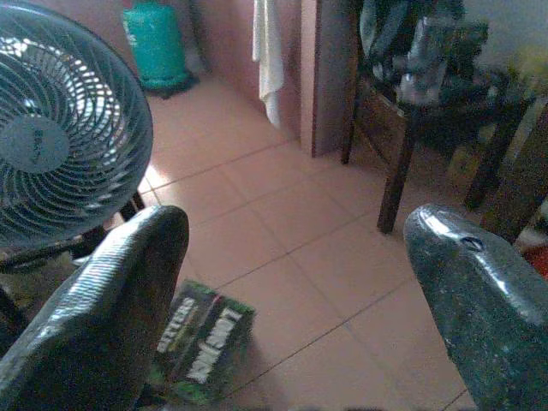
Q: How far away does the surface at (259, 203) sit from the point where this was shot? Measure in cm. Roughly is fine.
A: About 117 centimetres.
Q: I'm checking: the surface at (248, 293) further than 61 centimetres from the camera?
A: Yes.
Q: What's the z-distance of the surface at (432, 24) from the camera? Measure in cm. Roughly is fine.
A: About 80 centimetres.
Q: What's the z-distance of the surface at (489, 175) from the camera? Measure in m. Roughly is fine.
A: About 1.05 metres.
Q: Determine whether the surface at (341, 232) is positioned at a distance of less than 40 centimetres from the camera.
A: No.
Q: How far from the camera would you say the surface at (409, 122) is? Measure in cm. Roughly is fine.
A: About 86 centimetres.
